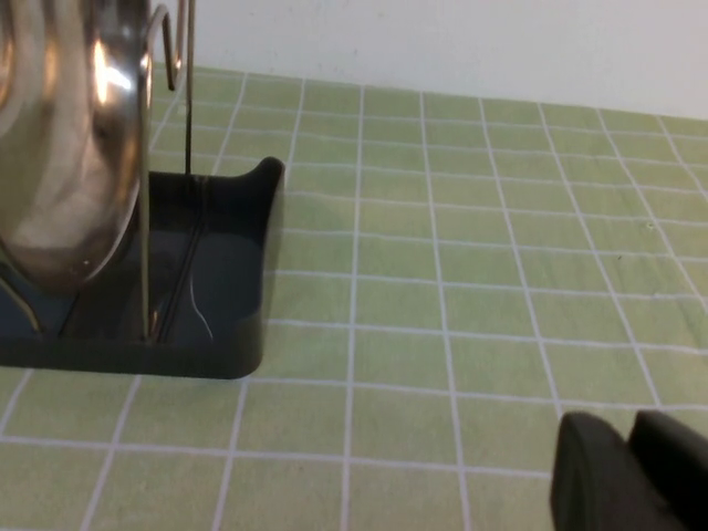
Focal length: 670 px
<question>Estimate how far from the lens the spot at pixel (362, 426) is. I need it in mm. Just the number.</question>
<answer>308</answer>
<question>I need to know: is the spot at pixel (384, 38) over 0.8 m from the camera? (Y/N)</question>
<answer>N</answer>
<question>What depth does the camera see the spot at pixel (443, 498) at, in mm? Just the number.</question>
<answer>286</answer>
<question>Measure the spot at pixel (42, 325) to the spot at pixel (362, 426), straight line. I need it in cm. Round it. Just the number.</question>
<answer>16</answer>
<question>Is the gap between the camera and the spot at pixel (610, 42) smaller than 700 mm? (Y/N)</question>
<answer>Y</answer>
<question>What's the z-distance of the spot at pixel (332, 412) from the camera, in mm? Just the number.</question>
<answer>312</answer>
